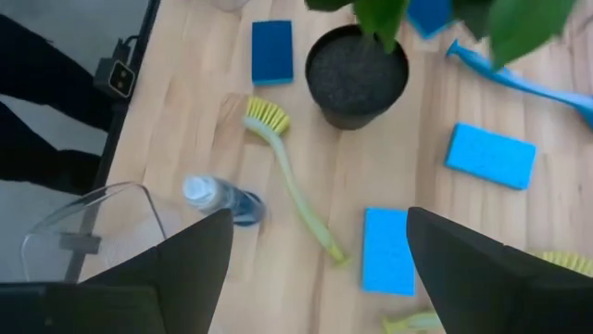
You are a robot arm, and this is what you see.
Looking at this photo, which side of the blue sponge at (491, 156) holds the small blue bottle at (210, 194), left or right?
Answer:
left
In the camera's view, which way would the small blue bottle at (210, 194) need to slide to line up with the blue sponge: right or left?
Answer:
right
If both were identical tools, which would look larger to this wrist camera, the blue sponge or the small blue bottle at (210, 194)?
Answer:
the small blue bottle
